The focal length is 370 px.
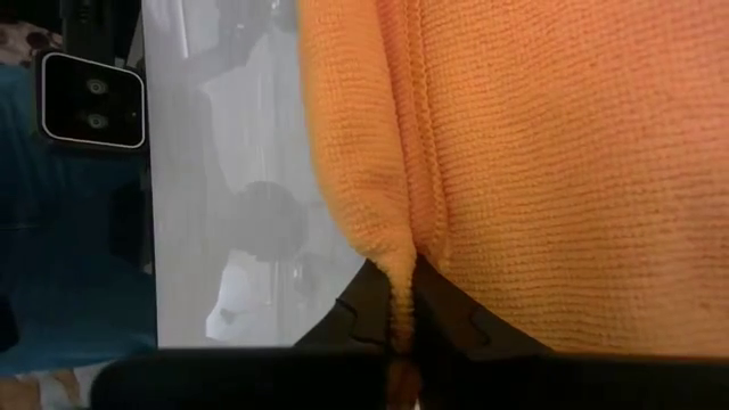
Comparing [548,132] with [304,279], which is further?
[304,279]

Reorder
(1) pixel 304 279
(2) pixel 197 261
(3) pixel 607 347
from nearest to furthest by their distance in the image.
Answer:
1. (3) pixel 607 347
2. (1) pixel 304 279
3. (2) pixel 197 261

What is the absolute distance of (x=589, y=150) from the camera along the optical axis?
8.4 centimetres

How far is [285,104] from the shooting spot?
127mm

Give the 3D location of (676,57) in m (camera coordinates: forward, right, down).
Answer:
(0.077, 0.065, -0.031)

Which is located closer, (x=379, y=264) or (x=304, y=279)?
(x=379, y=264)

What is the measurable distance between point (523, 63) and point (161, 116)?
0.154 meters

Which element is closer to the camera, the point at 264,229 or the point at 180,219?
the point at 264,229

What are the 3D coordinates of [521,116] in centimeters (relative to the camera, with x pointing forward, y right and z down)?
(9.2, 3.9, -2.3)

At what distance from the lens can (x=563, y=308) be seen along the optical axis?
0.290ft

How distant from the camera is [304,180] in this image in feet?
0.403

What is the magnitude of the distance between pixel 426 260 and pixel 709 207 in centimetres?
6.1

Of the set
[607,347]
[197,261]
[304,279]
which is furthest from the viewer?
[197,261]

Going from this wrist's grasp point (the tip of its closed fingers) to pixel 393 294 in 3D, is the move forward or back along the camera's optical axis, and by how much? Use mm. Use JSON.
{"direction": "back", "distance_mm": 23}

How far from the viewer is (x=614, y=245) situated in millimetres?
82

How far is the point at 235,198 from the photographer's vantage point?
0.467 feet

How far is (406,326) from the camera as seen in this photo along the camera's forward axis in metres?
0.087

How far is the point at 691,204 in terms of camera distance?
0.249ft

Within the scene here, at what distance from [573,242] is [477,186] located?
26 millimetres

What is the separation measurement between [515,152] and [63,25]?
0.797 ft

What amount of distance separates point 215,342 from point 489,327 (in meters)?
0.125

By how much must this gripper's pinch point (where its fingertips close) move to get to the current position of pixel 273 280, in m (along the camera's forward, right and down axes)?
(0.023, -0.044, 0.008)

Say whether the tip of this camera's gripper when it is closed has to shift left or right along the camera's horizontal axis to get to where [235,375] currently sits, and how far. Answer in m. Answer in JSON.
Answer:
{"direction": "left", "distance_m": 0.023}

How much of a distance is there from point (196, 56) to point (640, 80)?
154mm

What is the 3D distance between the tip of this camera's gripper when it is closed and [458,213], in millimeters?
23

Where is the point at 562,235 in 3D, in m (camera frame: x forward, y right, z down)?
(0.088, 0.047, 0.007)

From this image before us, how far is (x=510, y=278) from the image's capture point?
95 mm
